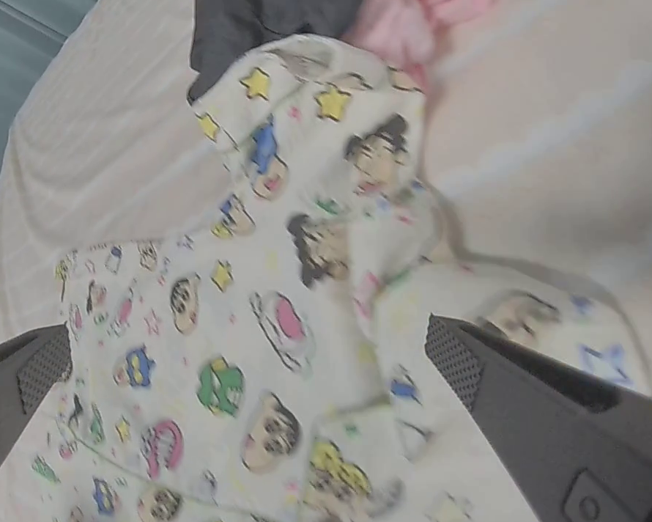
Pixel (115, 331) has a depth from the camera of 376 mm.
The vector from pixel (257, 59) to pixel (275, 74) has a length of 16 mm.
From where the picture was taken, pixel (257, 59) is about 205 mm away.
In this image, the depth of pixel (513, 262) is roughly 199 mm.
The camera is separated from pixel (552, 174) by 192 mm.
